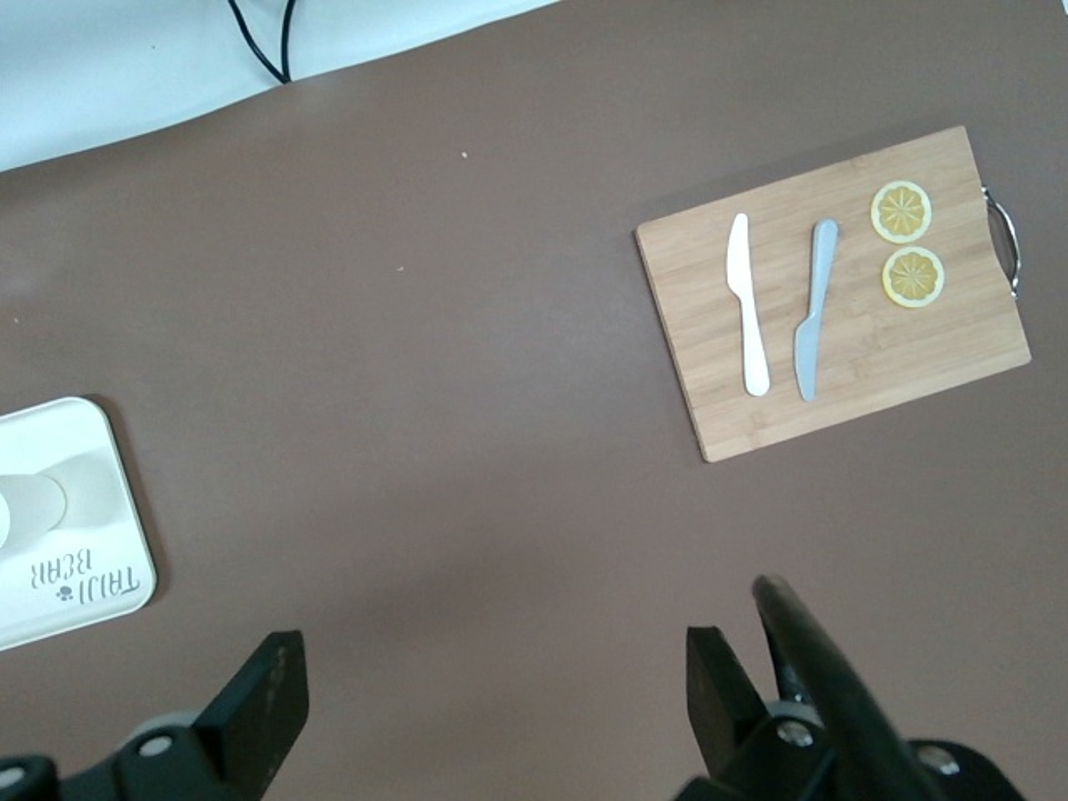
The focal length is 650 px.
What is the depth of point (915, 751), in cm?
9.4
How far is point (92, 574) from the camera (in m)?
0.634
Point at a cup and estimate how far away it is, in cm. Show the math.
Location: (30, 499)
Edge pixels: (33, 474), (33, 538)
Span in pixels = 538 - 474 = 64 px
True span ≈ 6.1 cm
Distance = focal length * true span / span in pixels = 650 * 6.1 / 64 = 62.0 cm
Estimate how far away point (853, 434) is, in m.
0.631
